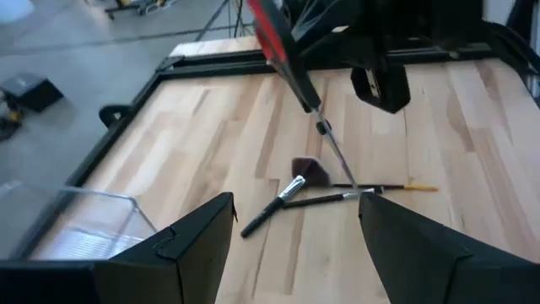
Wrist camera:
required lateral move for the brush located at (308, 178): right
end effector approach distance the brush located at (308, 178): 259 mm
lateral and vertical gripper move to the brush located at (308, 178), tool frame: 40 mm right, 110 mm down
